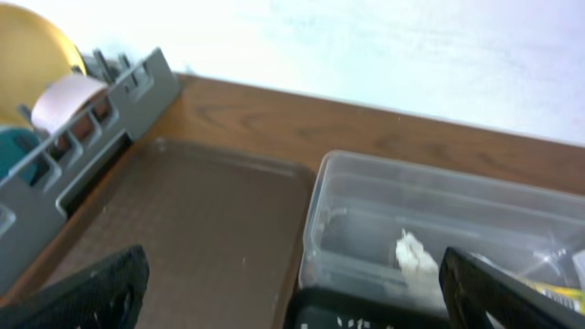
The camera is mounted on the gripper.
If I drew a straight line from pixel <175, 47> to pixel <154, 151>, how long would it be?
[A] 0.24 m
[B] 0.14 m
[C] 0.43 m
Answer: [A]
So is pixel <272, 282> further from the camera than 0.51 m, would you say?
[A] No
[B] Yes
Answer: [A]
What's the distance from my viewpoint to pixel <431, 215>?
[A] 0.39 m
[B] 0.58 m
Answer: [A]
What depth would a depth sensor at the camera report for pixel <18, 95>?
[A] 0.31 m
[B] 0.45 m
Answer: [B]
Let me know the depth of pixel <128, 260>.
[A] 0.32 m
[B] 0.08 m
[C] 0.17 m
Answer: [B]
Tell me the distance from the viewpoint to pixel <363, 77>.
[A] 0.53 m
[B] 0.25 m
[C] 0.12 m
[D] 0.06 m
Answer: [A]
